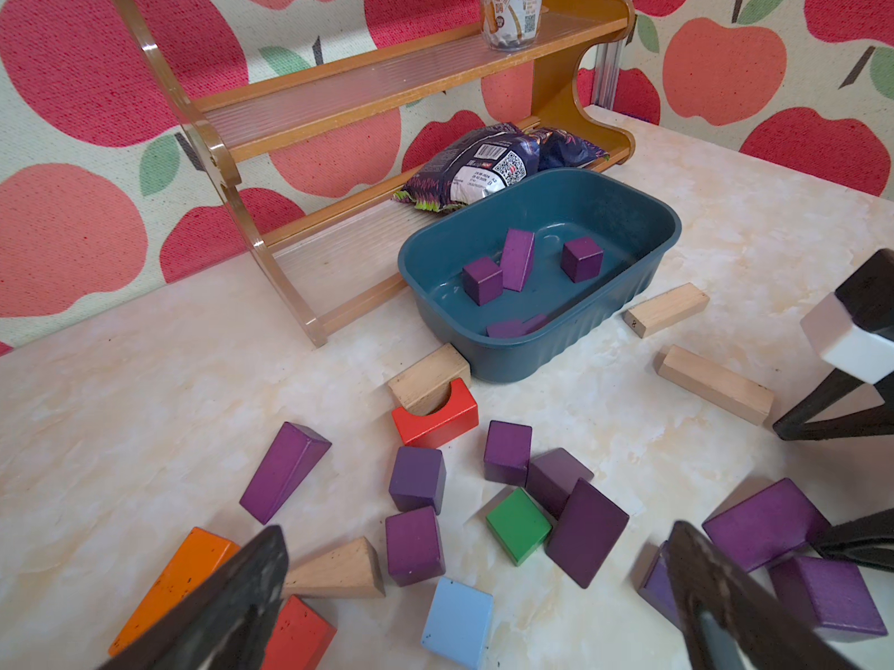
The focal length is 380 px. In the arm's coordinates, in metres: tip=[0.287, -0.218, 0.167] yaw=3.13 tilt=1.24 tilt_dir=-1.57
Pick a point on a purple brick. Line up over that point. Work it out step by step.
Purple brick: at (416, 545)
Where the gripper would land: (487, 626)
Offset right in the image ≈ -0.038 m
Offset up in the image ≈ 0.036 m
Image right, in the arm's axes = (cos(yaw), sin(yaw)) = (cos(3.13), sin(3.13)) = (-1.000, 0.012)
Image up, in the arm's axes = (-sin(yaw), cos(yaw)) = (-0.012, -1.000)
Move = offset right * image right + offset up * image up = -0.038 * (-1.000, 0.012) + 0.036 * (-0.012, -1.000) = (0.038, -0.036) m
New position = tip + move = (0.287, -0.218) + (0.038, -0.036) = (0.325, -0.254) m
Length of the move = sqrt(0.038^2 + (-0.036)^2) = 0.052 m
Lined up to begin with (within 0.02 m)? 0.052 >= 0.02, so no
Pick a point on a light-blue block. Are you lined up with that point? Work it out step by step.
Light-blue block: at (458, 615)
Where the gripper would land: (487, 626)
Offset right in the image ≈ -0.014 m
Offset up in the image ≈ 0.004 m
Image right, in the arm's axes = (cos(yaw), sin(yaw)) = (cos(3.13), sin(3.13)) = (-1.000, 0.012)
Image up, in the arm's axes = (-sin(yaw), cos(yaw)) = (-0.012, -1.000)
Move = offset right * image right + offset up * image up = -0.014 * (-1.000, 0.012) + 0.004 * (-0.012, -1.000) = (0.014, -0.004) m
New position = tip + move = (0.287, -0.218) + (0.014, -0.004) = (0.301, -0.222) m
Length of the move = sqrt(0.014^2 + (-0.004)^2) = 0.015 m
Lined up (within 0.02 m)? 0.015 < 0.02, so yes
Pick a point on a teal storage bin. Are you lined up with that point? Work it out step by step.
Teal storage bin: at (529, 354)
Where the gripper would land: (487, 626)
Offset right in the image ≈ 0.036 m
Offset up in the image ≈ 0.147 m
Image right, in the arm's axes = (cos(yaw), sin(yaw)) = (cos(3.13), sin(3.13)) = (-1.000, 0.012)
Image up, in the arm's axes = (-sin(yaw), cos(yaw)) = (-0.012, -1.000)
Move = offset right * image right + offset up * image up = 0.036 * (-1.000, 0.012) + 0.147 * (-0.012, -1.000) = (-0.038, -0.147) m
New position = tip + move = (0.287, -0.218) + (-0.038, -0.147) = (0.249, -0.365) m
Length of the move = sqrt((-0.038)^2 + (-0.147)^2) = 0.152 m
Lined up (within 0.02 m)? 0.152 >= 0.02, so no
